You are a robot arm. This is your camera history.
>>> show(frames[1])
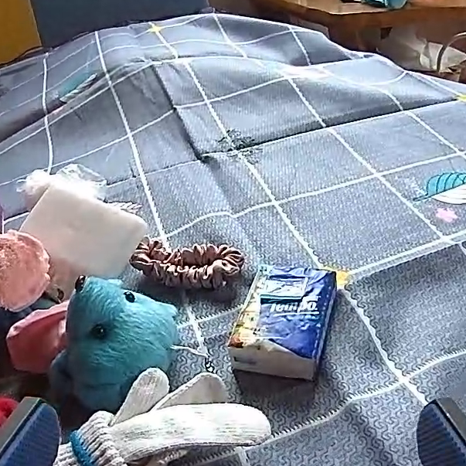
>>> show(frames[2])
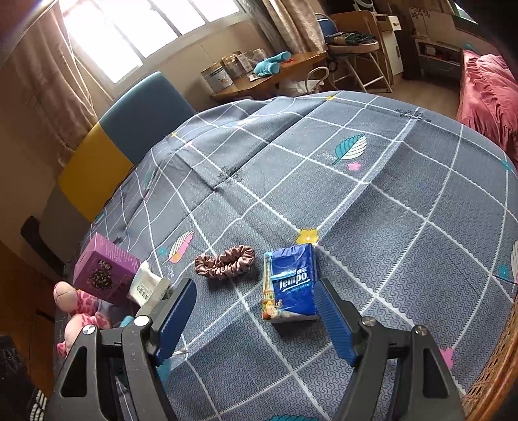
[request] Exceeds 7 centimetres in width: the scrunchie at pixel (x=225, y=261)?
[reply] no
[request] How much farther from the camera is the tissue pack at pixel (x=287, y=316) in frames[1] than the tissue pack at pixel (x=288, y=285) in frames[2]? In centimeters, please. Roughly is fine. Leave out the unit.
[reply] 10
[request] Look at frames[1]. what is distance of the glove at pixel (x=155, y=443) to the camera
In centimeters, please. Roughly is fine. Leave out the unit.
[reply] 21
